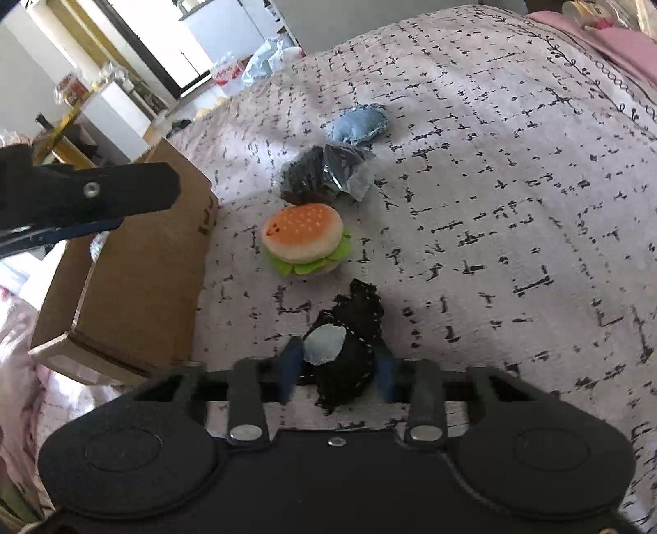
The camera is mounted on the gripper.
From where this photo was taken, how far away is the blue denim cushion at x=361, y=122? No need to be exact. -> 261mm
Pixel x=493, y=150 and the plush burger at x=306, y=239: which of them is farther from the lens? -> pixel x=493, y=150
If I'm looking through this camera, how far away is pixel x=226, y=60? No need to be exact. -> 1931mm
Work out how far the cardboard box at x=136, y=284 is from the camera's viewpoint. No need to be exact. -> 178mm
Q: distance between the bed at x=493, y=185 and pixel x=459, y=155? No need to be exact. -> 42mm
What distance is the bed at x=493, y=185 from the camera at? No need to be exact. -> 188mm
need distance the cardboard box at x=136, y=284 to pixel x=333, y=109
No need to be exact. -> 277mm
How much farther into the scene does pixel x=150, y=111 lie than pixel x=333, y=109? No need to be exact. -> 2062mm
